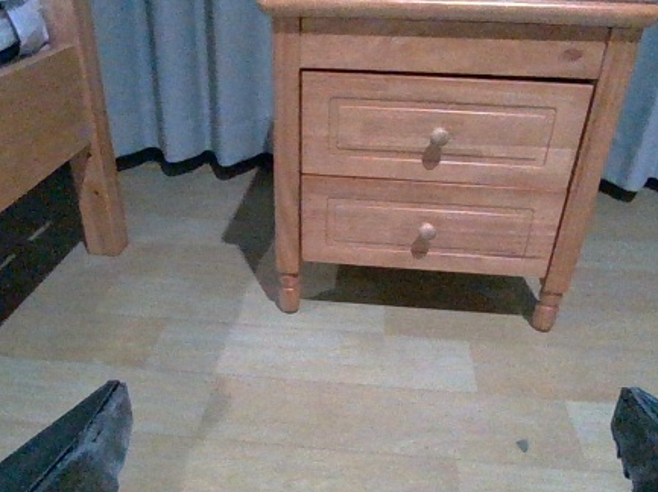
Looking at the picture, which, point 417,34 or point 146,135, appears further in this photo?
point 146,135

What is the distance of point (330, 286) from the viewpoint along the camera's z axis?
1060mm

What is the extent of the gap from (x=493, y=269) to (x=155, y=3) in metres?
0.756

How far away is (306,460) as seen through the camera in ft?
2.337

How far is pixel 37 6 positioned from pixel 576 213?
2.547ft

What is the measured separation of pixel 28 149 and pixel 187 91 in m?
0.478

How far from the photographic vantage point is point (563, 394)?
826 mm

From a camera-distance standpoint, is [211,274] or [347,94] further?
[211,274]

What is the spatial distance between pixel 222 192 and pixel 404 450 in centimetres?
84.2

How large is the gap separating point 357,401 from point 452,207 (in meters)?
0.290

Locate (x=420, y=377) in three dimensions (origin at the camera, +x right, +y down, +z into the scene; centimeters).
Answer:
(12.9, 18.7, 85.3)

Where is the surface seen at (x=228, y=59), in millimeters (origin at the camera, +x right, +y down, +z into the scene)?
(-189, -349, 1158)

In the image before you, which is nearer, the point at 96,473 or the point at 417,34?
the point at 96,473

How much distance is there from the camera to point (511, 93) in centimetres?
75.6

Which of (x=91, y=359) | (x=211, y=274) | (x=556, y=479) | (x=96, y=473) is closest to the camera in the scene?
(x=96, y=473)

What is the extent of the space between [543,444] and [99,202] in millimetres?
797

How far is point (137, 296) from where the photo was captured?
1021 millimetres

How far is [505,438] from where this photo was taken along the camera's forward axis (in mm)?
751

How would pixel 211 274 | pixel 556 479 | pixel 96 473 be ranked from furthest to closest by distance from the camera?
pixel 211 274, pixel 556 479, pixel 96 473

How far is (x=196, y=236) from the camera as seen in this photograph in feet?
3.998

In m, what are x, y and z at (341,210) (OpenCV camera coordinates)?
(0.016, -0.048, 0.844)

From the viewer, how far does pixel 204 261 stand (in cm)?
112.8

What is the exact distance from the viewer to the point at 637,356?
90.2cm
